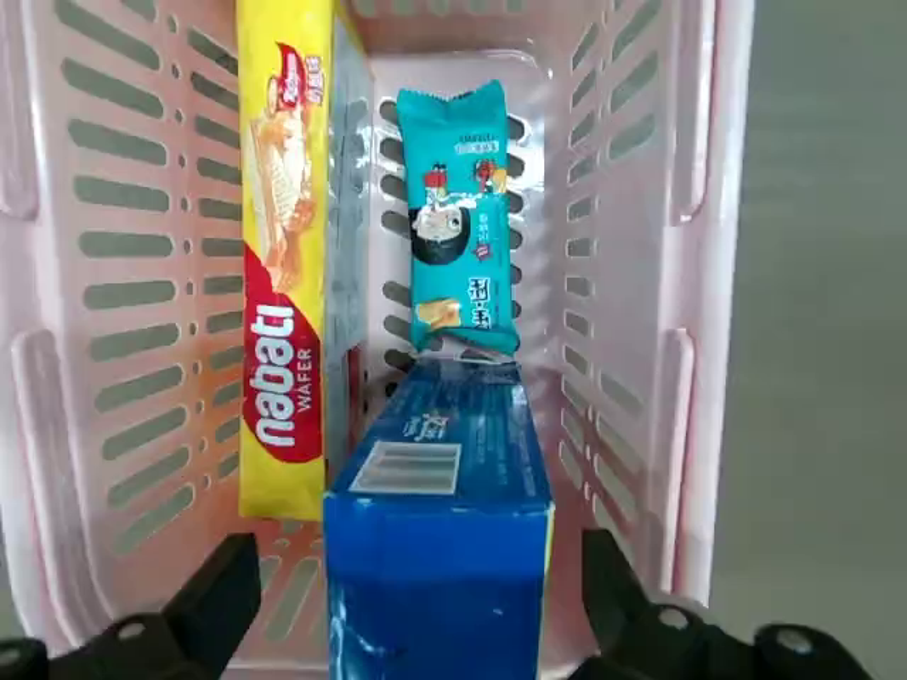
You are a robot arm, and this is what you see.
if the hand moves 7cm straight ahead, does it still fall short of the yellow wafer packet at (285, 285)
No.
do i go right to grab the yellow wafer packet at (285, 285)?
No.
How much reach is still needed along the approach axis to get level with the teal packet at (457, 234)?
4in.
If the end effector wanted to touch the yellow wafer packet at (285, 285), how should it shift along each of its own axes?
Left: 2in, up: 3in, forward: 2in.
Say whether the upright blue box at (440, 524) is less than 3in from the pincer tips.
Yes.
